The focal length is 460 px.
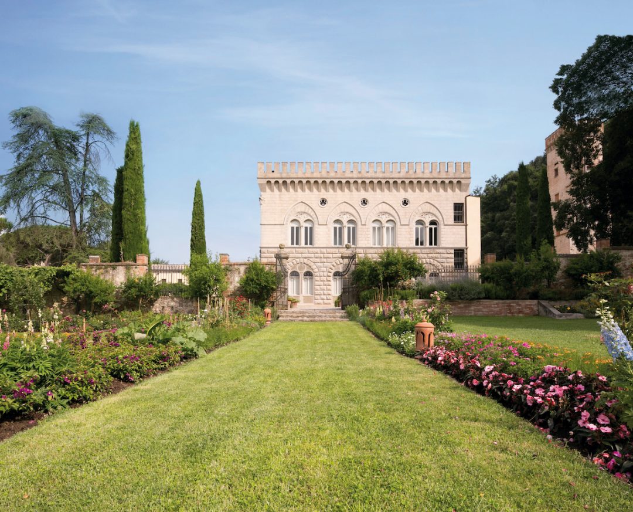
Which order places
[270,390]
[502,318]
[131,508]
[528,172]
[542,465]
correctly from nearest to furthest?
[131,508] < [542,465] < [270,390] < [502,318] < [528,172]

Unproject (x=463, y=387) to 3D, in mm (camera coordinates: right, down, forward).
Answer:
(1807, 1623, 5645)

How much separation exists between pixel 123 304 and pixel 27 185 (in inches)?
536

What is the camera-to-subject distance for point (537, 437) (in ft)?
12.5

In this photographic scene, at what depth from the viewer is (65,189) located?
2758 centimetres

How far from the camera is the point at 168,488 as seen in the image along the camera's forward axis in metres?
2.97

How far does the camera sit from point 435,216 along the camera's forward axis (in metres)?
28.8

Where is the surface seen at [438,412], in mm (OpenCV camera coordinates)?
(1211, 1545, 4547)

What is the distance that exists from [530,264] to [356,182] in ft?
42.0

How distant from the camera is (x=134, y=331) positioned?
8242mm

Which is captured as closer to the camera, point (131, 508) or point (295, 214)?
point (131, 508)

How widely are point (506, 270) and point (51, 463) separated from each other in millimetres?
18338

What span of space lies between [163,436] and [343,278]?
18.3 m

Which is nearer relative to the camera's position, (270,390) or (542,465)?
(542,465)

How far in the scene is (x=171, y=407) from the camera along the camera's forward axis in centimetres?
485

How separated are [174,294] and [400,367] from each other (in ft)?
46.2

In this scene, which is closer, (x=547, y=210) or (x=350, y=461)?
(x=350, y=461)

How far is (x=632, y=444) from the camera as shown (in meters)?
3.31

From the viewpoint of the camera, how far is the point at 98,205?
28297 mm

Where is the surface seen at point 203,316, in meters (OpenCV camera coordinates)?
(-3.19, 1.70, 12.91)

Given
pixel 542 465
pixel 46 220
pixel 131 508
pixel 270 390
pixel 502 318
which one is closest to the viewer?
pixel 131 508

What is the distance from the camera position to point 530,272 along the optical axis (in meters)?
18.4

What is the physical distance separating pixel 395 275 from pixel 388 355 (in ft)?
38.4
